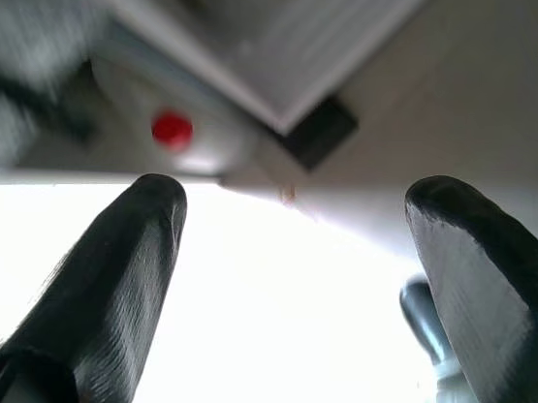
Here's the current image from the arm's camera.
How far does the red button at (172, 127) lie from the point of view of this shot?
42.9 centimetres

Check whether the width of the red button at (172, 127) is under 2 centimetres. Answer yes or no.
No

